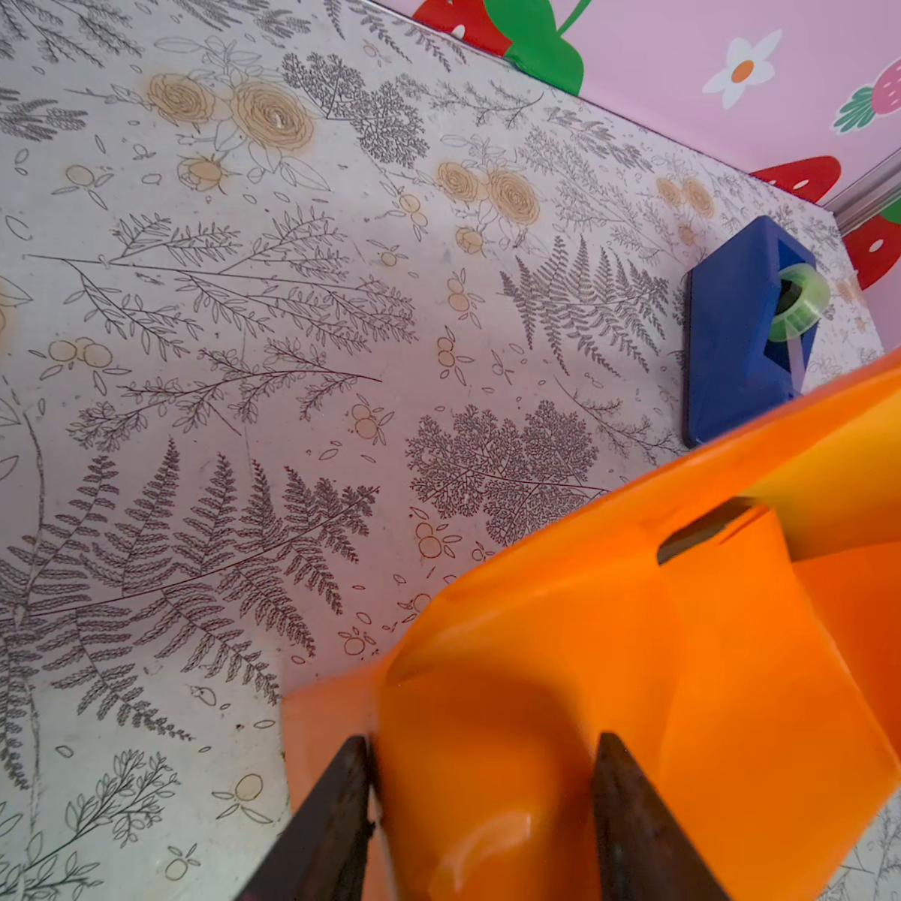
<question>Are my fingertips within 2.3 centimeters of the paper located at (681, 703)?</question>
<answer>no</answer>
